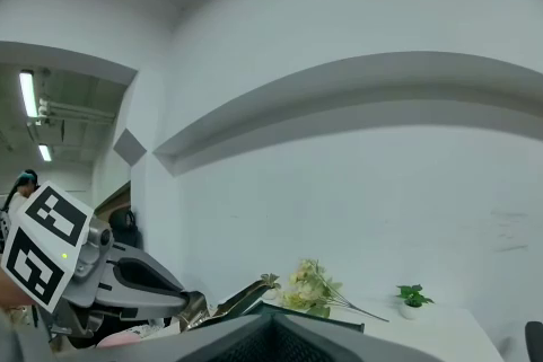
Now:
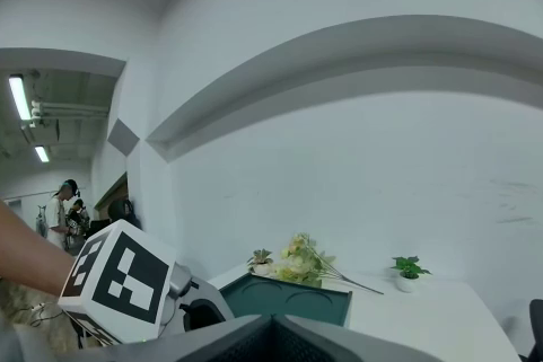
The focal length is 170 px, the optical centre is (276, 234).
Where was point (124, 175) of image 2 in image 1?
[127, 184]
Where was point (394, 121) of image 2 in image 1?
[403, 154]
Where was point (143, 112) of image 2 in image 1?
[152, 124]
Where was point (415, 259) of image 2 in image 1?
[419, 288]
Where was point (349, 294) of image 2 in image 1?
[361, 327]
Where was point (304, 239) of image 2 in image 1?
[312, 265]
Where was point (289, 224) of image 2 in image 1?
[297, 249]
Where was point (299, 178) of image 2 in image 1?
[309, 205]
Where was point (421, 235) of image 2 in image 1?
[425, 264]
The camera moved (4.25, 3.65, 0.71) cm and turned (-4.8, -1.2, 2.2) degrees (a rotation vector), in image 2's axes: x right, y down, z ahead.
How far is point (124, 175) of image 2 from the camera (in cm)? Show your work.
Match in image 1: (127, 184)
Lens distortion: too large to triangulate
Depth by eye ≈ 134.2 cm
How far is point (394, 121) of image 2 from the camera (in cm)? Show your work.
Match in image 1: (403, 154)
Lens distortion: too large to triangulate
Depth by eye ≈ 37.7 cm
